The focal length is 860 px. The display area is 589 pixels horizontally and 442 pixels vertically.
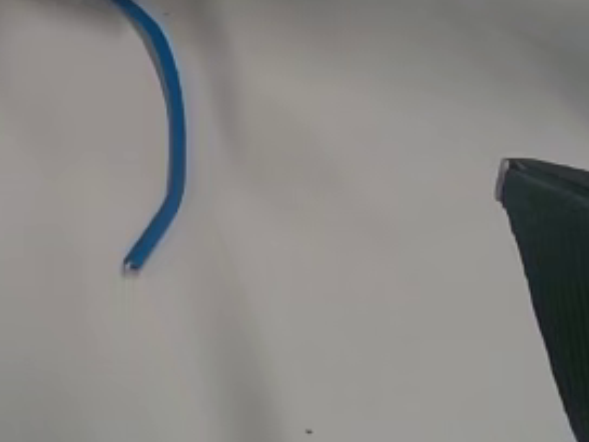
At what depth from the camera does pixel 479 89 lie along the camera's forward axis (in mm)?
324

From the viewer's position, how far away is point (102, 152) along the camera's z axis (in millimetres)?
290

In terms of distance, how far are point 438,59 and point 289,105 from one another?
0.063 meters

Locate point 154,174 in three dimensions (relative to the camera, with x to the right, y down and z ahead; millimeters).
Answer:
(-47, -16, 287)

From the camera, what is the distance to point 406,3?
354mm

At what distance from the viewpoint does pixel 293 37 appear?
1.098ft

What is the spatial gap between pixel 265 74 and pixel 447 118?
6.7 centimetres

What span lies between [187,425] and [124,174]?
92mm

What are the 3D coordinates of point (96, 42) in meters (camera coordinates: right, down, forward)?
(-0.078, -0.070, 0.327)

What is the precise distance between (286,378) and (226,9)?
0.541ft

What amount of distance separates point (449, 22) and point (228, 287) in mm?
155

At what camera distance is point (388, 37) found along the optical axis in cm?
33.9

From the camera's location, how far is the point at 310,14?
0.344 meters

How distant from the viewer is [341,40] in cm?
33.5

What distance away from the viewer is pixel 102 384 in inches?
9.32

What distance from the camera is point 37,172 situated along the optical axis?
11.13 inches

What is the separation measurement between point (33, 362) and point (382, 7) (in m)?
0.201

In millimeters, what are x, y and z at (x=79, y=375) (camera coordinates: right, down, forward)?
(-60, 43, 238)
